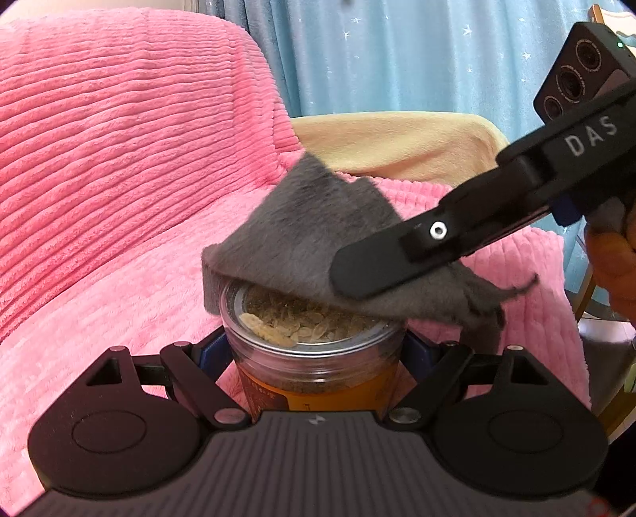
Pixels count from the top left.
Q1. please estimate depth for the pink ribbed blanket at (119, 167)
A1. 13.9 inches.

Q2. Between the tan cushion at (397, 139) and the pink ribbed blanket at (119, 167), what's the distance?
A2. 20.0 inches.

Q3. What distance is the tan cushion at (397, 139) from the camera at?
A3. 22.4 inches.

Q4. I'd like the distance from the camera to the container at (314, 358).
A4. 3.8 inches.

Q5. Compare the surface at (234, 417) with the light blue curtain at (417, 56): which one is closer to the camera?
A5. The surface at (234, 417).

